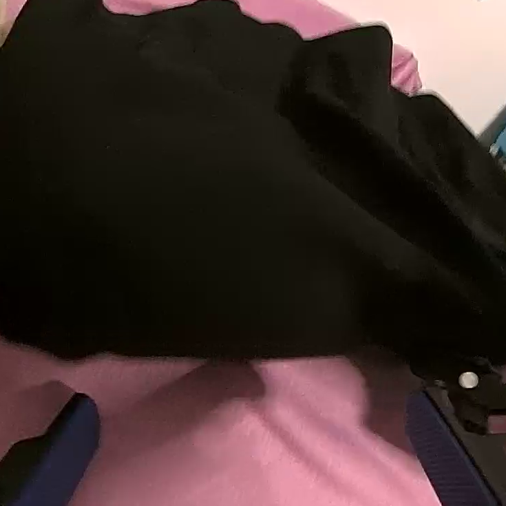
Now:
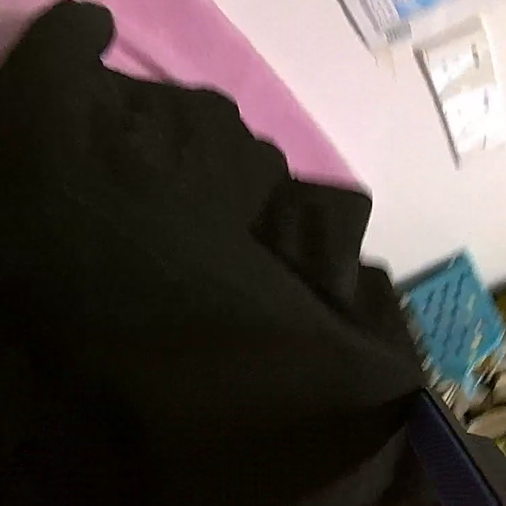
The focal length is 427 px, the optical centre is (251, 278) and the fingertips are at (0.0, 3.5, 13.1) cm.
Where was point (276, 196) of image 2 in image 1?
[297, 57]
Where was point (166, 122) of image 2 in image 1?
[175, 32]
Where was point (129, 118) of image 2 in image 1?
[140, 39]
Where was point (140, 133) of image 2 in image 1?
[152, 47]
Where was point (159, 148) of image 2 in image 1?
[173, 51]
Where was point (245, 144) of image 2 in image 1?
[254, 27]
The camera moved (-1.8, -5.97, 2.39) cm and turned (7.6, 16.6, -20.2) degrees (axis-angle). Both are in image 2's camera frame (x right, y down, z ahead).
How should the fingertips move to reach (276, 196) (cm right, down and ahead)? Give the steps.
Same point in image 1: (297, 57)
Lens distortion: too large to triangulate
Estimated depth ≈ 23.7 cm
Right of the camera = (x - centre x) * depth / focal length = (276 - 251) * 23.7 / 427 = 1.4 cm
Down from the camera = (y - centre y) * depth / focal length = (196 - 278) * 23.7 / 427 = -4.6 cm
Offset = (right, down, depth) - fingertips = (1.4, -4.6, 23.7) - (0.0, 3.5, 13.1) = (1.4, -8.1, 10.6) cm
If I closed now, would that point be between the fingertips? no
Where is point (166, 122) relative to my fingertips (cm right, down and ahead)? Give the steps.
Same point in image 1: (175, 32)
Lens distortion: too large to triangulate
Estimated depth ≈ 19.3 cm
Right of the camera ≈ -4.1 cm
Down from the camera ≈ -7.5 cm
Offset = (right, down, depth) - fingertips = (-4.1, -7.5, 19.3) - (0.0, 3.5, 13.1) = (-4.1, -11.0, 6.2) cm
If I closed now, would that point be between the fingertips? no
